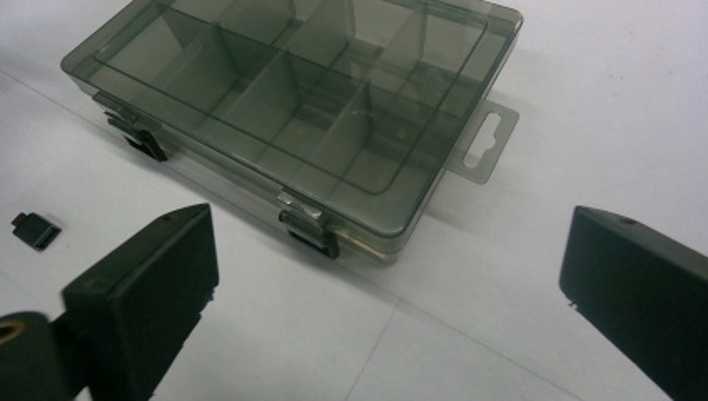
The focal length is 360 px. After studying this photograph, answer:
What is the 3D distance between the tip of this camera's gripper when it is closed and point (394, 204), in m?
0.025

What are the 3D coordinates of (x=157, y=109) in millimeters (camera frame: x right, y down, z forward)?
(-91, -42, 168)

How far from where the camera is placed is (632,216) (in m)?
0.174

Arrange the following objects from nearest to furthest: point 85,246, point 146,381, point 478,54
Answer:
1. point 146,381
2. point 478,54
3. point 85,246

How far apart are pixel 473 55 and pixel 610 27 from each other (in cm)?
12.9

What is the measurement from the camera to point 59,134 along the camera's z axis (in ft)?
0.758

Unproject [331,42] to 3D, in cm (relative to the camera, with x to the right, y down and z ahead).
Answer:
(-1.3, -9.5, 21.8)

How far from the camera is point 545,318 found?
158 mm

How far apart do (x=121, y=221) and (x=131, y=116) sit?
0.193 ft

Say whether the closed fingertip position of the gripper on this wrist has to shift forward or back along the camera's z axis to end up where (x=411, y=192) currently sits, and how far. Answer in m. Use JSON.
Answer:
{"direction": "forward", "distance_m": 0.025}

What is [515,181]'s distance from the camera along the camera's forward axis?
0.187 metres

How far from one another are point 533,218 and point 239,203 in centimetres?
15.1

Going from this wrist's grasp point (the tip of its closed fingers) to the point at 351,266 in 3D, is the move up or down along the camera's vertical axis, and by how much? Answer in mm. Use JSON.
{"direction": "down", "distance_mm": 25}

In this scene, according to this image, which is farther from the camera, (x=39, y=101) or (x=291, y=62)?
(x=39, y=101)

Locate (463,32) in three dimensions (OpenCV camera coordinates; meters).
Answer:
(0.059, -0.090, 0.193)

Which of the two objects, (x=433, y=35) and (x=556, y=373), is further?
(x=433, y=35)

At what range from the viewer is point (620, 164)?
0.611 ft

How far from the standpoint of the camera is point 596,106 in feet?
0.666

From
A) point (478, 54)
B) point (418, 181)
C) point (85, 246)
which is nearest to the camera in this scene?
point (418, 181)

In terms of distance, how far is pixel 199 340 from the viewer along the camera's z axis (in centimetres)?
16.7

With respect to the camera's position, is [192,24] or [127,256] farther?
[192,24]

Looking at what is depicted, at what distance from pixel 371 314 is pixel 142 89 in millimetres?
153

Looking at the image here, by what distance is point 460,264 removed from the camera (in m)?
0.171

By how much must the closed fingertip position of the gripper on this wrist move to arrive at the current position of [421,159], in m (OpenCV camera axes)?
(0.018, -0.023, 0.032)

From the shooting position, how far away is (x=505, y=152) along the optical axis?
19.5 cm

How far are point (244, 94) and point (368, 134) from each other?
6.7 centimetres

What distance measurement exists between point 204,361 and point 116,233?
3.49 inches
